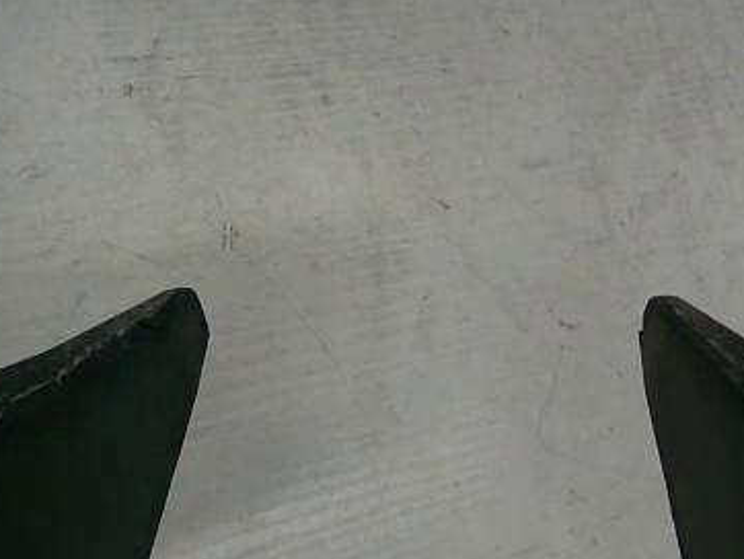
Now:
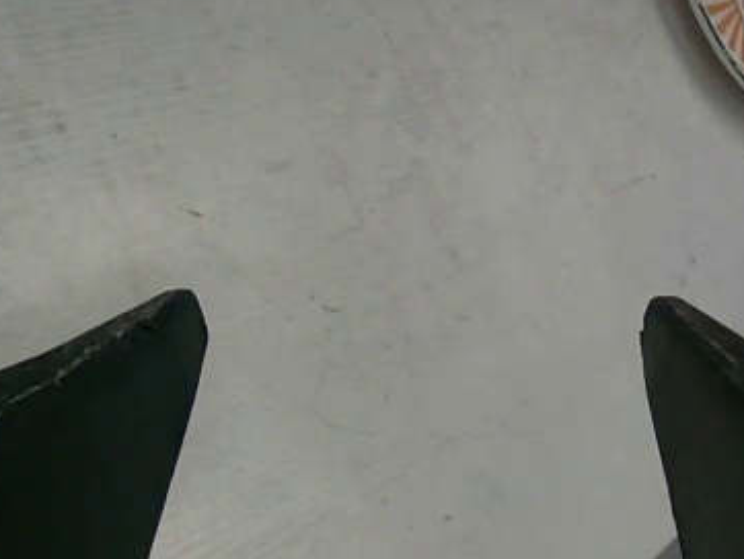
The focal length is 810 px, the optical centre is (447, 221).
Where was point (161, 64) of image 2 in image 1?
[430, 43]
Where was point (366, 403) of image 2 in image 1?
[590, 433]
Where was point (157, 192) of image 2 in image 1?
[410, 178]
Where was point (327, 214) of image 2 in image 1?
[576, 222]
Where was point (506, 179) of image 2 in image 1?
out of view
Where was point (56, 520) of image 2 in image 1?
on the gripper
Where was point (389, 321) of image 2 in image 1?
[624, 347]
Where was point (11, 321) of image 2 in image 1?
[258, 295]
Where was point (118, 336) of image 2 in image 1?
on the gripper
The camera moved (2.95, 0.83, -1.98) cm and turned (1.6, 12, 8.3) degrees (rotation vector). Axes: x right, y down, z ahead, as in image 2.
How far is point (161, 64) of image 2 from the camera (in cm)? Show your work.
In image 1: (430, 43)
Lens distortion: small
With the camera's turn undone = (430, 43) rotated by (-1.6, -12, -8.3) degrees = (233, 79)
Parallax in x = 233 - 161 = 72 px
Pixels from centre = 233 - 447 = -214 px
Depth = (focal length · move right - pixels from centre · move ahead) / parallax = (810 · 2.95 - (-214) · (-1.98)) / 72 = (2389.5 - 423.72) / 72 = 1965.78 / 72 = 27.3 cm
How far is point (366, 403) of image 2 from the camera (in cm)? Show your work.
In image 1: (590, 433)
Lens distortion: small
With the camera's turn undone = (590, 433) rotated by (-1.6, -12, -8.3) degrees = (450, 443)
Parallax in x = 450 - 366 = 84 px
Pixels from centre = 450 - 447 = 3 px
Depth = (focal length · move right - pixels from centre · move ahead) / parallax = (810 · 2.95 - 3 · (-1.98)) / 84 = (2389.5 - (-5.94)) / 84 = 2395.44 / 84 = 28.5 cm
